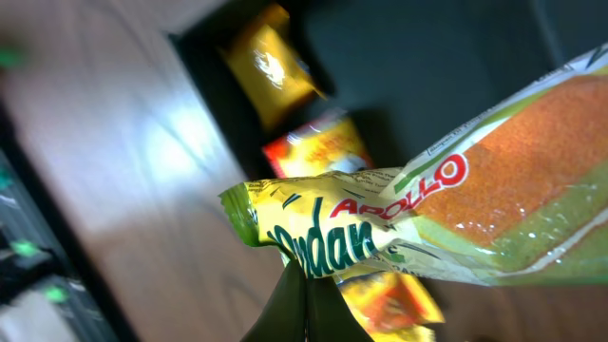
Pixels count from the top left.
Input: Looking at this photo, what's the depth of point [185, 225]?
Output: Roughly 31.8 cm from the viewpoint.
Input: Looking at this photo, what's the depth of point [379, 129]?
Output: Roughly 25.0 cm from the viewpoint.
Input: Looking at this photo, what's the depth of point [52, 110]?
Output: Roughly 31.8 cm from the viewpoint.
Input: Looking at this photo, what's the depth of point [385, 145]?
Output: Roughly 25.2 cm from the viewpoint.
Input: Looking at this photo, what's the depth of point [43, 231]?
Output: Roughly 35.4 cm from the viewpoint.
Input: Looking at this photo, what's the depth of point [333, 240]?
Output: Roughly 7.7 cm from the viewpoint.
